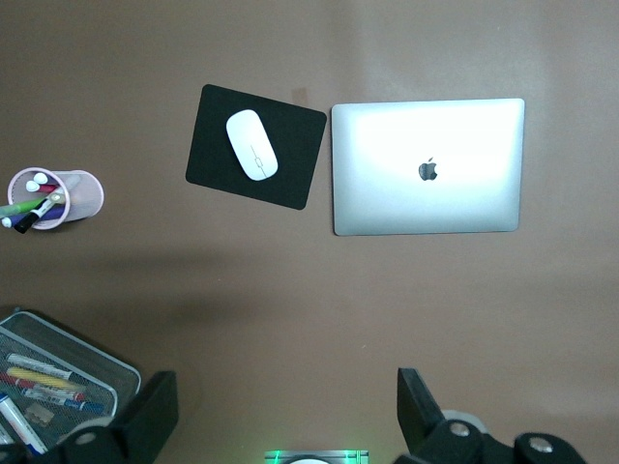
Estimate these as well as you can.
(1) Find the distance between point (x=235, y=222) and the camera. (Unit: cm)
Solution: Somewhere near 63.5 cm.
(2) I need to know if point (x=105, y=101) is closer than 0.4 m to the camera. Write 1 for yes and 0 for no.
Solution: 0
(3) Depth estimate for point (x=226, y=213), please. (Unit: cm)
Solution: That's 63.2 cm.
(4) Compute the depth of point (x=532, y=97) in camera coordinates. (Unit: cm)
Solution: 58.4 cm.
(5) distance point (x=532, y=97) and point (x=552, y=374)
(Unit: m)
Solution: About 0.476 m apart.
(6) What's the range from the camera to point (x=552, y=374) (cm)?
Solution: Point (x=552, y=374) sits about 65.6 cm away.
